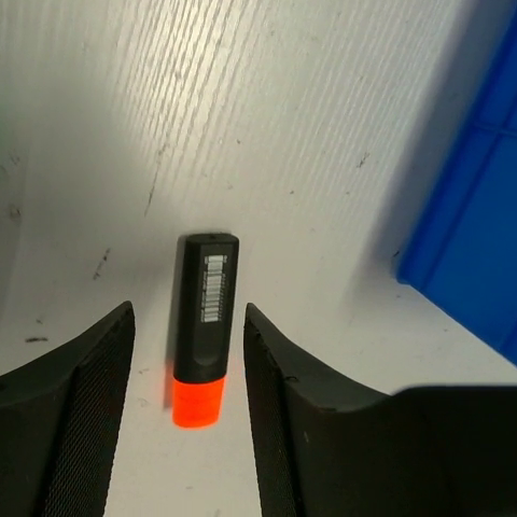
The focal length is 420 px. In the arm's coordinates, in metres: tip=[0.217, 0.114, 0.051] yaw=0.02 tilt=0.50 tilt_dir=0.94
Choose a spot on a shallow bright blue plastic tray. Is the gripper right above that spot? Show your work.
Shallow bright blue plastic tray: pixel (495, 215)
Where the gripper would land: (161, 259)
Gap right in the image ~ 0.141 m
Gap up in the image ~ 0.018 m
Image right, in the arm's axes = (cos(yaw), sin(yaw)) = (cos(0.02), sin(0.02)) = (1.000, 0.020)
Image up, in the arm's axes = (-sin(yaw), cos(yaw)) = (-0.020, 1.000)
Move = gap right * image right + gap up * image up = 0.141 * (1.000, 0.020) + 0.018 * (-0.020, 1.000) = (0.141, 0.021) m
New position = tip + move = (0.217, 0.114) + (0.141, 0.021) = (0.358, 0.135) m
Distance to move = sqrt(0.141**2 + 0.021**2) = 0.143 m
Lined up (within 0.02 m)? 0.143 >= 0.02, so no
